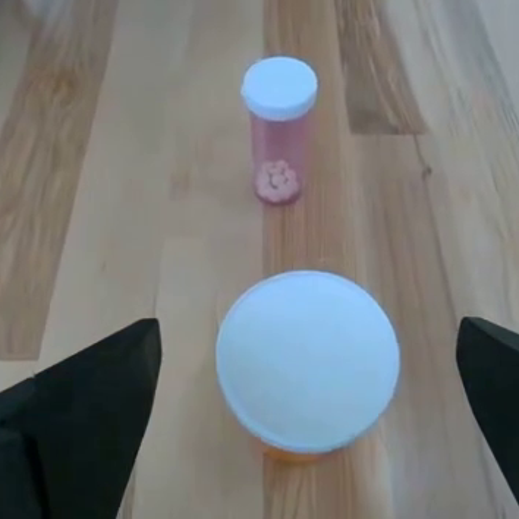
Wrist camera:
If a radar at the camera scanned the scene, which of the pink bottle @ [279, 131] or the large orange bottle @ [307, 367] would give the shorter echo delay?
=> the large orange bottle
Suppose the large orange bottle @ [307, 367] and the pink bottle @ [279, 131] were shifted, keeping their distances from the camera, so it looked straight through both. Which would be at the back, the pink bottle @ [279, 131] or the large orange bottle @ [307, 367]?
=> the pink bottle
